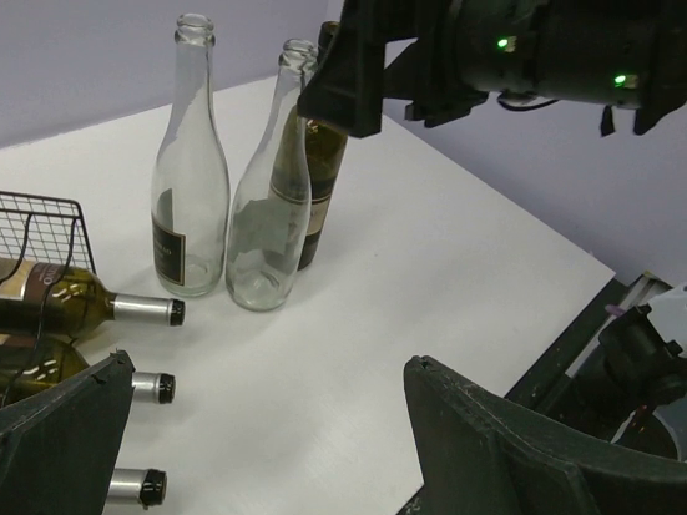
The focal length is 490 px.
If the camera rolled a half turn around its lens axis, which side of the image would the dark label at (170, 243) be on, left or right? right
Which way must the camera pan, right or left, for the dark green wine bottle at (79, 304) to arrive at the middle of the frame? left
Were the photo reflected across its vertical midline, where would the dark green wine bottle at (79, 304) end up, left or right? right
